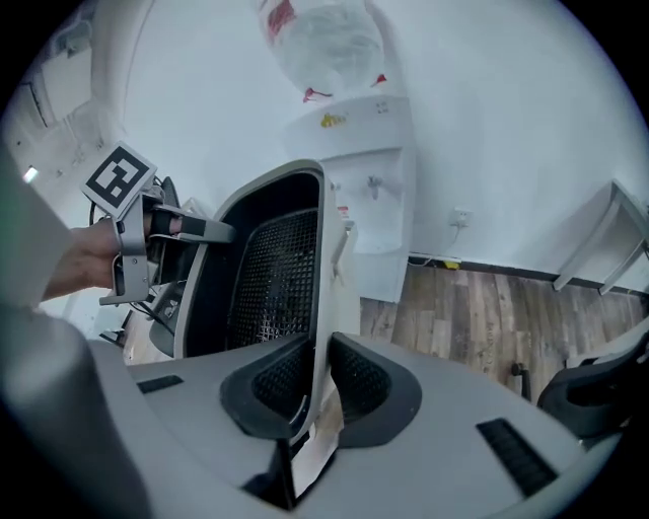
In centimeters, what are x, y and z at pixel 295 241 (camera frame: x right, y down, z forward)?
(-3.4, -1.9, 18.0)

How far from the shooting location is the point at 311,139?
0.943 ft

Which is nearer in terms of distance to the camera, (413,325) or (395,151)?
(395,151)

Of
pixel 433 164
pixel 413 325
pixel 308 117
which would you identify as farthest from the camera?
pixel 413 325

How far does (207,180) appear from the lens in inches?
37.97

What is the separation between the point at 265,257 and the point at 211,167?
1.149 m

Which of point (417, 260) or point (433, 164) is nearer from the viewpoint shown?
point (433, 164)

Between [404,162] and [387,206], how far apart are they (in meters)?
0.124

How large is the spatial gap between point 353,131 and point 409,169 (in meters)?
0.139

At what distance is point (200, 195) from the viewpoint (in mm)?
1150

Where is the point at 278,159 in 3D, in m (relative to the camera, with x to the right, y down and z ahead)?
(-0.223, -0.479, 0.658)

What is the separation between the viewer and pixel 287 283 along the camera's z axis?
164 millimetres

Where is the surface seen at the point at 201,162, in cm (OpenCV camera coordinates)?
(-88.8, -68.8, 82.6)

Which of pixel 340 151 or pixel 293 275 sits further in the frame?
pixel 340 151

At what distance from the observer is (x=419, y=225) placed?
65.2cm

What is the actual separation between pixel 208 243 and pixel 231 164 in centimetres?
93.0

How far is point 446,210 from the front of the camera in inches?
21.03

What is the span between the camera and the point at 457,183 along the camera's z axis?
43.7 cm

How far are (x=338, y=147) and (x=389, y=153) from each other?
0.109m

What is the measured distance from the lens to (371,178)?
32.7 cm

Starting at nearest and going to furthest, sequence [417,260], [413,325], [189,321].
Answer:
[189,321]
[413,325]
[417,260]

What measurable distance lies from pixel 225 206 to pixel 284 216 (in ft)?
0.272

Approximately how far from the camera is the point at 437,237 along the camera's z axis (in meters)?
0.652
